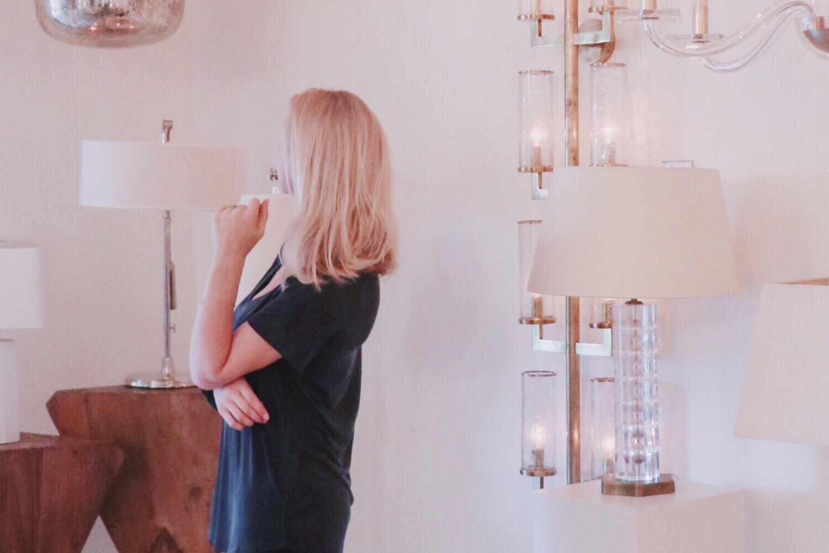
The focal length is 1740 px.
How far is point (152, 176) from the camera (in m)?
4.08
